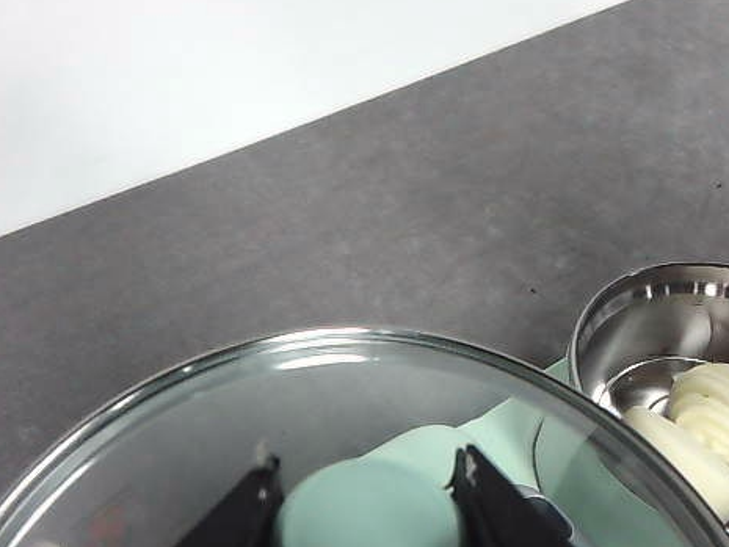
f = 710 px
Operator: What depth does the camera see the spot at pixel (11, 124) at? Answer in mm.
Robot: About 551 mm from the camera.
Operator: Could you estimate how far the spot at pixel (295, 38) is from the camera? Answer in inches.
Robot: It's 25.3 in away.
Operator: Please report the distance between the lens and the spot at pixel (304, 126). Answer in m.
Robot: Roughly 0.703 m from the viewpoint.
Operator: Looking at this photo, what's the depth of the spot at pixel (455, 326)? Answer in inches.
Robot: Its depth is about 20.8 in.
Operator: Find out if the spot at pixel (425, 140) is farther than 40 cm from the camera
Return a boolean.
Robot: true
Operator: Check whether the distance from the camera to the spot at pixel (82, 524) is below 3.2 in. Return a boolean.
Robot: false
